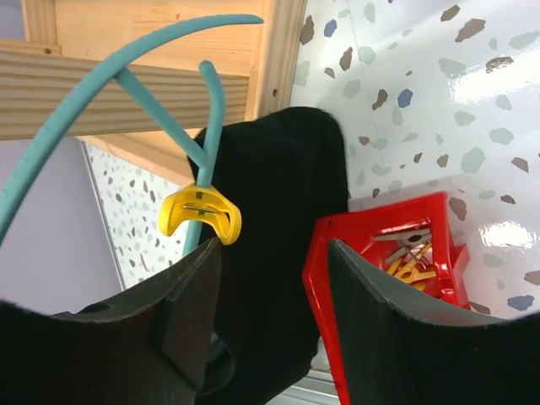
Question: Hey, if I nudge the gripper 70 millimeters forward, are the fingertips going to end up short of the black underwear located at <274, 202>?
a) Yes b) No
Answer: a)

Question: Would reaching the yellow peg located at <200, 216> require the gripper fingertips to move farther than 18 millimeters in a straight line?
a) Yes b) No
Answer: a)

